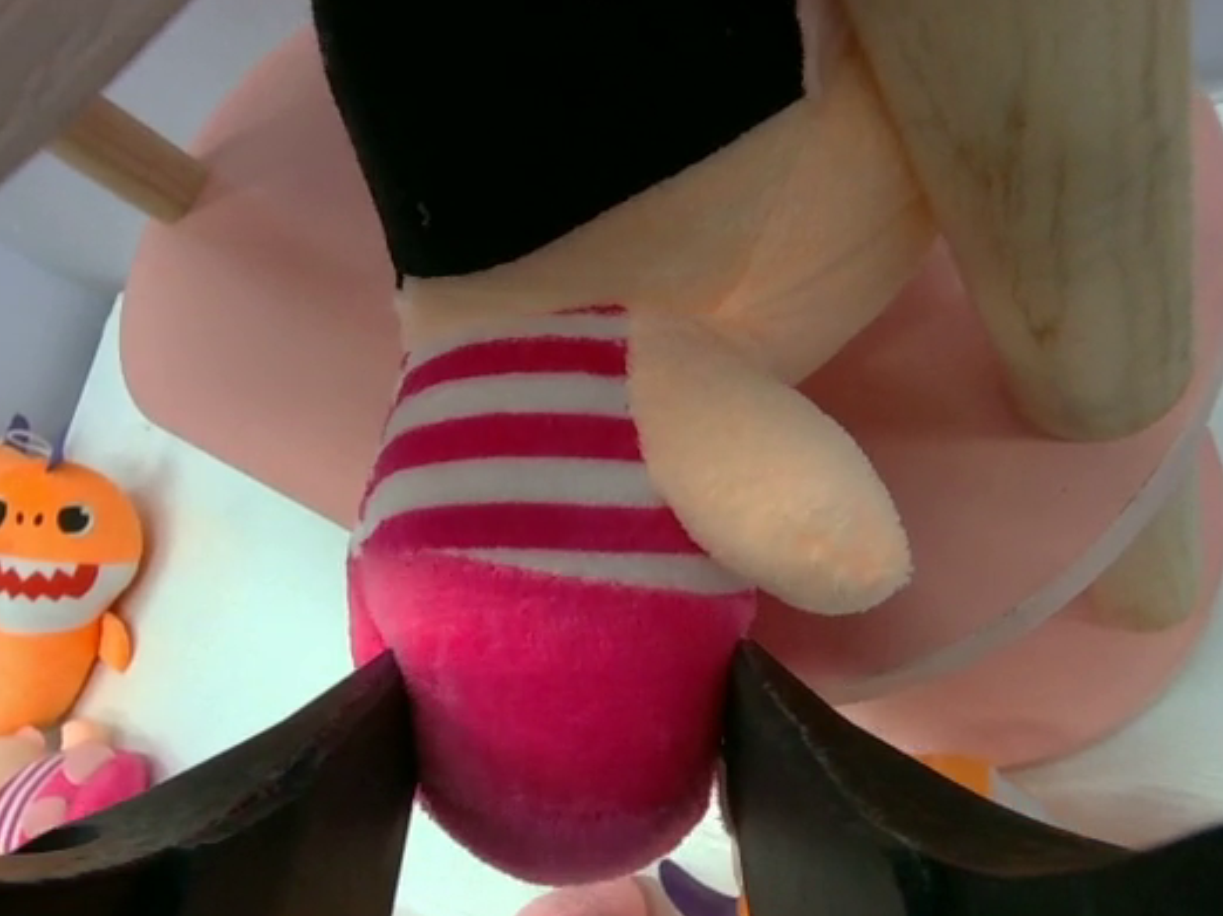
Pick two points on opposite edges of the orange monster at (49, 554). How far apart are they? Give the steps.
Physical size ~ 18.5 cm
Edge pixels: (31, 725), (60, 459)
Size in pixels = sqrt((60 - 31)**2 + (725 - 459)**2) = 268 px
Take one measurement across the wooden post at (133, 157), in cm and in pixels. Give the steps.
Physical size ~ 2.8 cm
Edge pixels: (112, 191), (152, 130)
Size in pixels = sqrt((152 - 112)**2 + (191 - 130)**2) = 73 px
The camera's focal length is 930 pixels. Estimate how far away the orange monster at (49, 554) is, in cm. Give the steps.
Distance = focal length * physical size / size in pixels = 930 * 18.5 / 268 = 64.2 cm
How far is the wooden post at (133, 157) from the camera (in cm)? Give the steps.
Distance = focal length * physical size / size in pixels = 930 * 2.8 / 73 = 35.7 cm
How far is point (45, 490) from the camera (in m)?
0.62
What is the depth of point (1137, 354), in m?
0.14
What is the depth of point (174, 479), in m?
0.68
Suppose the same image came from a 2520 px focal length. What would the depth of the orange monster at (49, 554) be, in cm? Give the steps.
Distance = focal length * physical size / size in pixels = 2520 * 18.5 / 268 = 174.0 cm
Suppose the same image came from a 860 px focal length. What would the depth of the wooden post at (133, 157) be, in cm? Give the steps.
Distance = focal length * physical size / size in pixels = 860 * 2.8 / 73 = 33.0 cm
